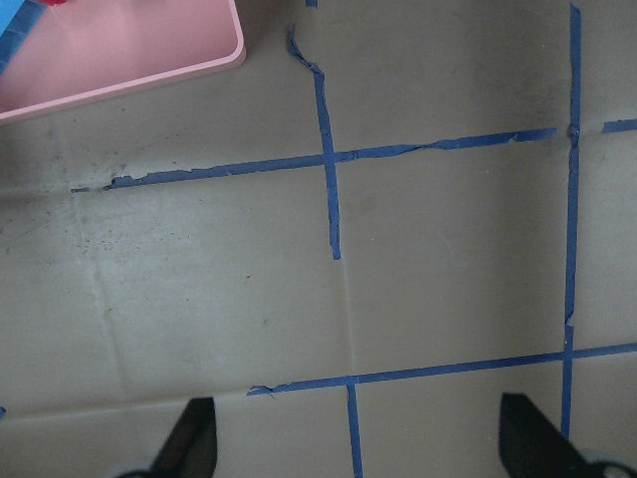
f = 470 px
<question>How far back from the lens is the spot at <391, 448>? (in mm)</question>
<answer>I'd say 533 millimeters.</answer>
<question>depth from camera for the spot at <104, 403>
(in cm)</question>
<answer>I'd say 51.1 centimeters.</answer>
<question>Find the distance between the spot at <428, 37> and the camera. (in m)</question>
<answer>Estimated at 0.424 meters.</answer>
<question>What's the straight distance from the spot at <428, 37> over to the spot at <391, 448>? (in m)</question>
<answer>approx 0.437 meters</answer>
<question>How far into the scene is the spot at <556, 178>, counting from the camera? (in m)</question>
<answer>Estimated at 0.459 meters.</answer>
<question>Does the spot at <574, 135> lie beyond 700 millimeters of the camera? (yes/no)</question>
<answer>no</answer>
